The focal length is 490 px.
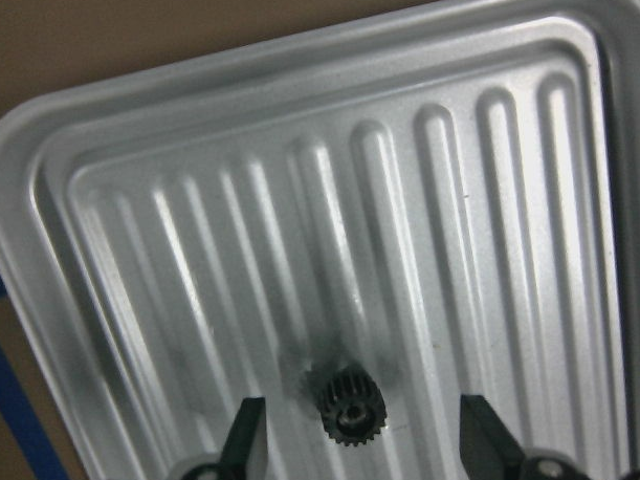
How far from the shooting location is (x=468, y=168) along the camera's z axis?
153mm

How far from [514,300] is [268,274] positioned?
0.084 metres

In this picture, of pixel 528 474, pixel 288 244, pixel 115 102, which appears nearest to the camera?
pixel 528 474

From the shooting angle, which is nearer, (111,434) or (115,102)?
(115,102)

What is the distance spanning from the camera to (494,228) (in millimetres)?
159

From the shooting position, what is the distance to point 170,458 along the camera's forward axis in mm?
165

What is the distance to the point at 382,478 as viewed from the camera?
0.580ft

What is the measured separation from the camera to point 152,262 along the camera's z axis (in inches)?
5.86

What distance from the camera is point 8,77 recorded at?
0.135m

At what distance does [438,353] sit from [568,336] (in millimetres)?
48

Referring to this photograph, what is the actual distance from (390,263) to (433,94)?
0.176ft

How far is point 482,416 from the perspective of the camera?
0.135 metres

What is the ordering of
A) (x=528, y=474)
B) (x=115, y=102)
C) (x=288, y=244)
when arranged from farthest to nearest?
(x=288, y=244) → (x=115, y=102) → (x=528, y=474)

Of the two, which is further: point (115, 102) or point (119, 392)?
point (119, 392)

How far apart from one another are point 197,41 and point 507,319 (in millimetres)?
133

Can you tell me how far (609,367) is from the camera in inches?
6.97

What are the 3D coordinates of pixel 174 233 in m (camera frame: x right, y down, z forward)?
(-0.044, -0.002, 0.147)

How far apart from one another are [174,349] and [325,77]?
0.096m

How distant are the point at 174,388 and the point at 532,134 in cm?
14.1

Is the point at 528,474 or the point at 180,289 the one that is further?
the point at 180,289

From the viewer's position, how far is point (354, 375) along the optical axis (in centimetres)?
16.2

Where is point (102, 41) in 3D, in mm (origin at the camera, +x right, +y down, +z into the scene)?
(-60, -55, 135)

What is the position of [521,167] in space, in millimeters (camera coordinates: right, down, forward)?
(64, -23, 155)
